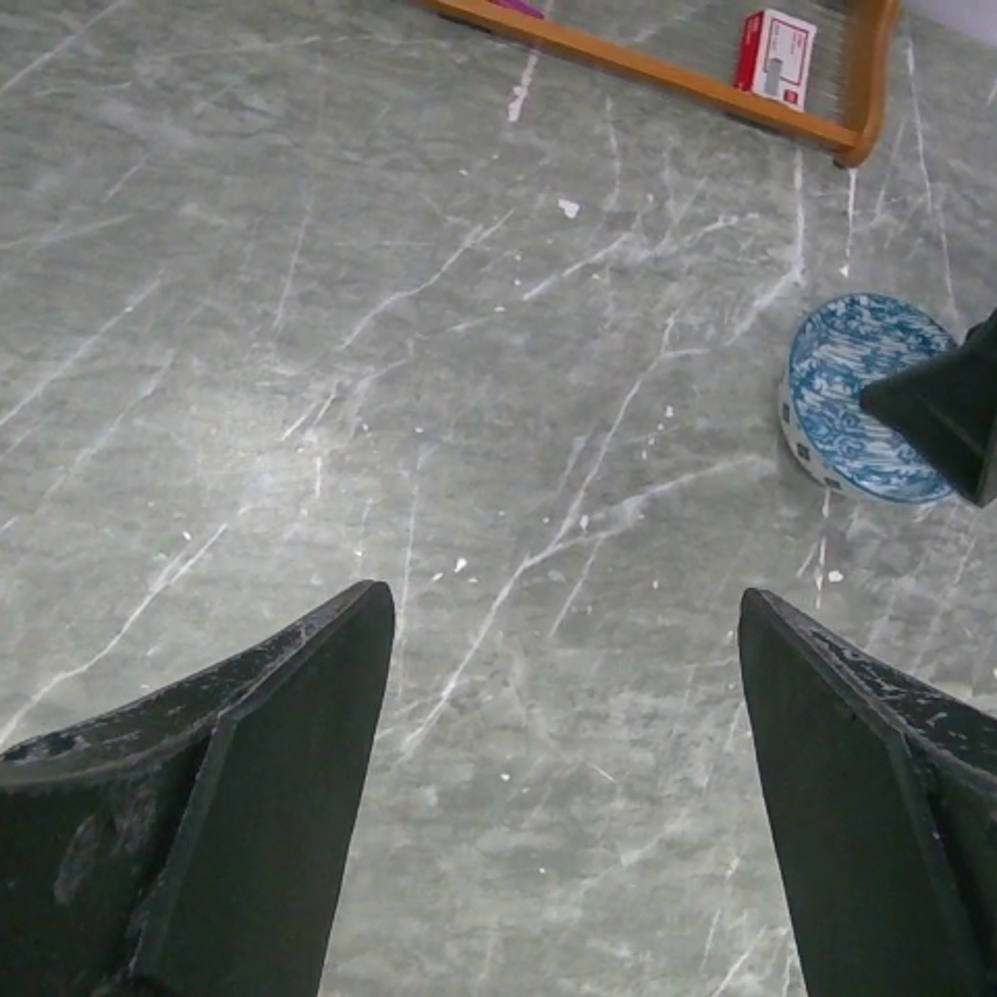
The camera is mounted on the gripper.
Looking down the gripper's axis, how far ahead of the tips is the blue-patterned bowl seen at (x=860, y=337) in centimetres? A rough figure will do. Spell it out.
=> Twenty-nine centimetres
Tell me which way, left or right, the TCP should go for the blue-patterned bowl seen at (x=860, y=337).
=> Right
